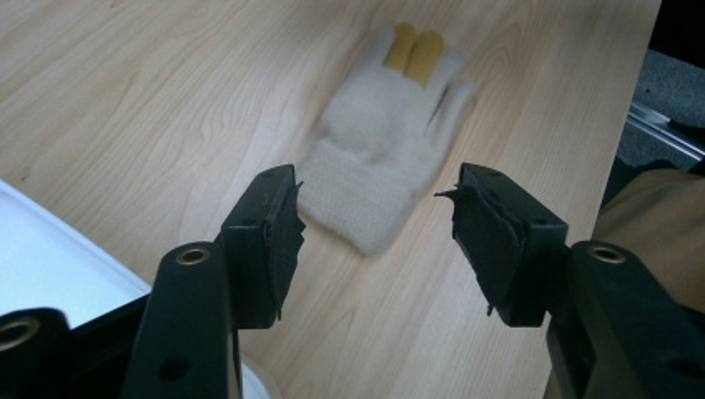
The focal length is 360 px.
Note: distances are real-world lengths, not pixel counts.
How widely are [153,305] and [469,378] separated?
20.8 centimetres

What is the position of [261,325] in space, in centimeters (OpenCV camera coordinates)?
(-2.1, 2.9, 8.4)

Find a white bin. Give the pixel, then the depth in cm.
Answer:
[50, 275], 21.3 cm

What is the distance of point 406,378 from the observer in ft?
0.70

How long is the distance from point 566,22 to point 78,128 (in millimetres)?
422

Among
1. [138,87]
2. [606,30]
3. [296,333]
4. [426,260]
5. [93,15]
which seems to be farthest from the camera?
[606,30]

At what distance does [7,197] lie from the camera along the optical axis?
0.23 metres

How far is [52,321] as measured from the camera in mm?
60

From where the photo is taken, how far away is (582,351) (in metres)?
0.07

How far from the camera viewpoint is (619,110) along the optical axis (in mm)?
306

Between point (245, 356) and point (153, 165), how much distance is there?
142mm

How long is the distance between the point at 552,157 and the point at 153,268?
29.6 centimetres

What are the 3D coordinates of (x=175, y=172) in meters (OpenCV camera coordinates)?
(-0.122, -0.019, 0.247)

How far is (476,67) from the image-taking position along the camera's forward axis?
309 millimetres

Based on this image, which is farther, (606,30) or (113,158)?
(606,30)

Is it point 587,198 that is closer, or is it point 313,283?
point 313,283

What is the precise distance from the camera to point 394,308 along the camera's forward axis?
0.745 ft

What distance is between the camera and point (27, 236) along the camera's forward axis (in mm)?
219
